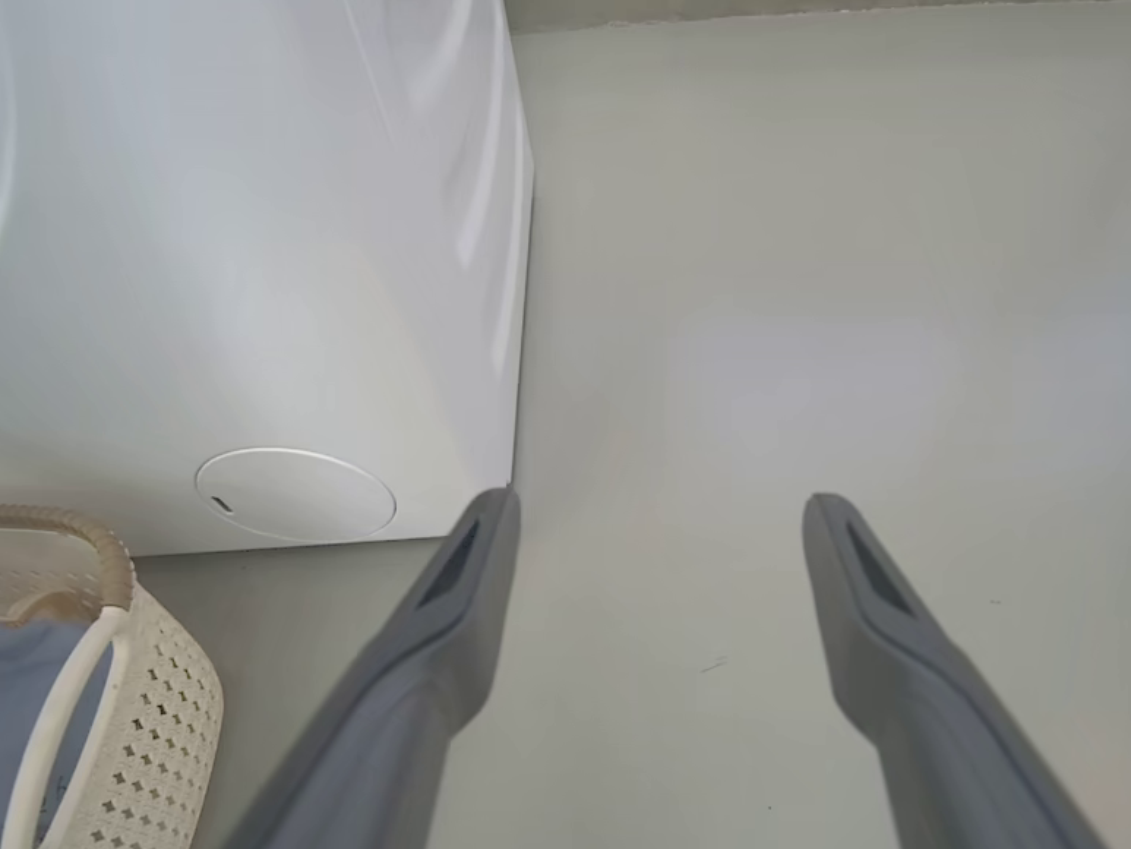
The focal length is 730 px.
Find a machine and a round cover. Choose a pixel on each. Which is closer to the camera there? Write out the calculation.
Machine: pixel (214, 233), depth: about 25.8 cm
Round cover: pixel (294, 494), depth: about 40.4 cm
Depths: 25.8 < 40.4
Answer: machine
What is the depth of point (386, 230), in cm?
28.3
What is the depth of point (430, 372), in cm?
33.1
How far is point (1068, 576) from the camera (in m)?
0.43
